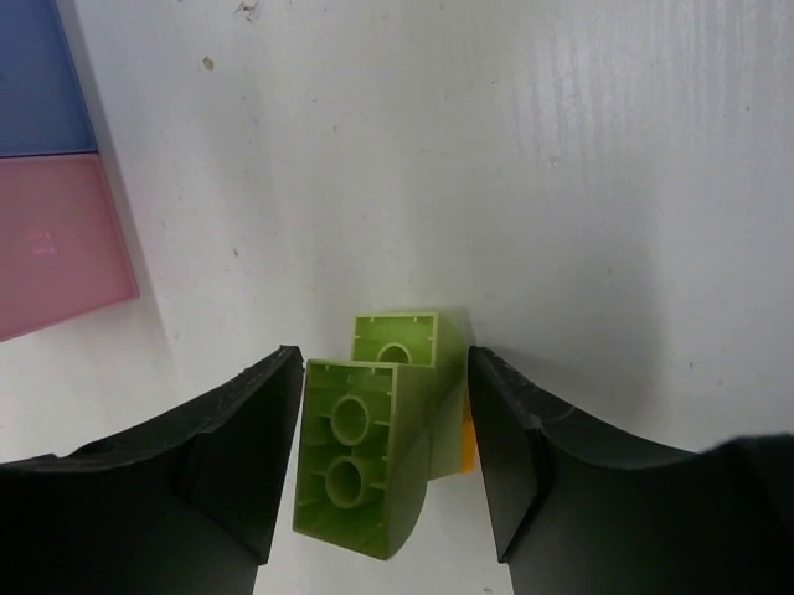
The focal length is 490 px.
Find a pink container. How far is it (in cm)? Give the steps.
Location: (65, 260)
Edges: (60, 156), (69, 318)
Size in the image = √((69 - 60)² + (318 - 156)²) = 162 px
True size ≈ 7.4 cm
Depth = focal length × true size / size in the image = 490 × 7.4 / 162 = 22.4 cm
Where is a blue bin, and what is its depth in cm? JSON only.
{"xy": [45, 120], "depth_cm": 21.3}
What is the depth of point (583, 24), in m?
0.108
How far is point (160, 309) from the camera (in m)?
0.244
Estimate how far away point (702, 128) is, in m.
0.102
